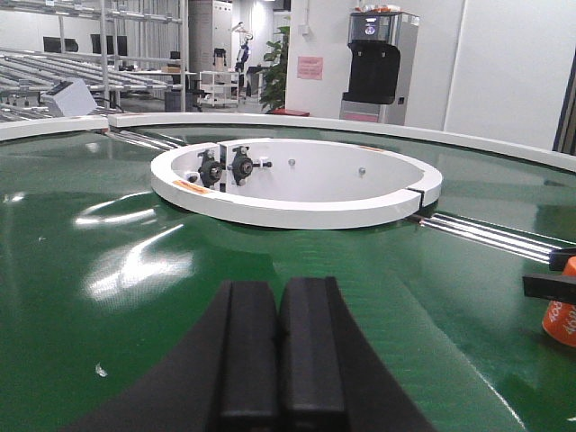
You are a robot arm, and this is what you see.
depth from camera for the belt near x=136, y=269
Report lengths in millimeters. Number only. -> 517
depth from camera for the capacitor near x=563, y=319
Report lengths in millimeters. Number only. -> 425
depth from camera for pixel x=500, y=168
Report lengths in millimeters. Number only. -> 1188
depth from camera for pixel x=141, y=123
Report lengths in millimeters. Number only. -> 1463
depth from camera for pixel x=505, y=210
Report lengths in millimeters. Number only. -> 838
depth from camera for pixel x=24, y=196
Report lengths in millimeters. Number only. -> 741
